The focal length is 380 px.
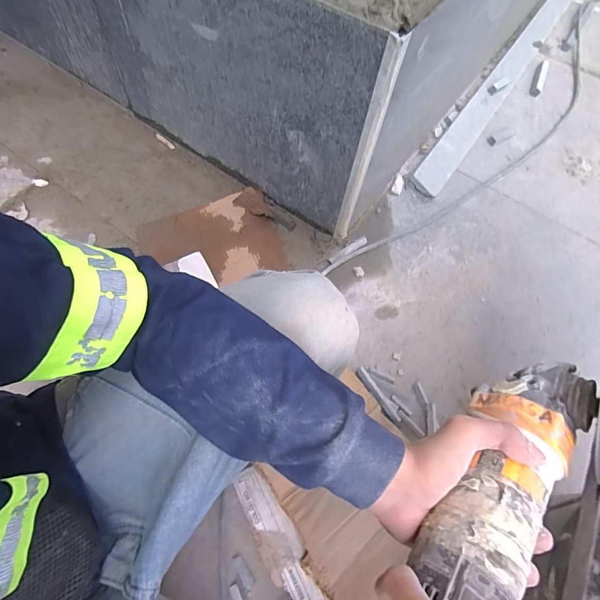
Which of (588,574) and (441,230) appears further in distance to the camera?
(441,230)

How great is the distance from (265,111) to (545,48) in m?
1.046

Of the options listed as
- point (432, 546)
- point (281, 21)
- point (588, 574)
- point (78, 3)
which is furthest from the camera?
point (78, 3)

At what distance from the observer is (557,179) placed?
921 mm

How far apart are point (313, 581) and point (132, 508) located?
0.300 meters

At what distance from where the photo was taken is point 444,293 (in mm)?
754

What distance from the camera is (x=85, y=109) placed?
0.878m

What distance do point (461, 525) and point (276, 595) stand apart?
408mm

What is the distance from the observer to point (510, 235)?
82.3 cm

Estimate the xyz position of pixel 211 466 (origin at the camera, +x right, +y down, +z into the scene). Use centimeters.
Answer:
(-7.2, 13.4, 30.8)

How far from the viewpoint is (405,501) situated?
0.869 feet

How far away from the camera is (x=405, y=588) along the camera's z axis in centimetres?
21.8

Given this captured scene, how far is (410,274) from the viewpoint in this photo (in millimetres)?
765

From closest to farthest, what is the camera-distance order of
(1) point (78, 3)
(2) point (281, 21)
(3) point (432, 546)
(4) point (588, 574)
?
(3) point (432, 546)
(4) point (588, 574)
(2) point (281, 21)
(1) point (78, 3)

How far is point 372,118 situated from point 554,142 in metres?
0.730

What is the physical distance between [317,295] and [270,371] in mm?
90

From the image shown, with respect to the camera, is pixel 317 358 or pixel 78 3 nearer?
pixel 317 358

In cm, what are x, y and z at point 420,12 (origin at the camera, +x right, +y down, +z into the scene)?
(14.9, -35.8, 46.7)

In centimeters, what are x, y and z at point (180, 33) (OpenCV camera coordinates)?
(-19.7, -43.8, 59.8)

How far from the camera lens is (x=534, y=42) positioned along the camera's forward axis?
1.132 m

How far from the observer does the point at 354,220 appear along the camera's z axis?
78.0 centimetres

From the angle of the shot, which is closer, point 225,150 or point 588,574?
point 588,574

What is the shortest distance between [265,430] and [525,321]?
67.3cm
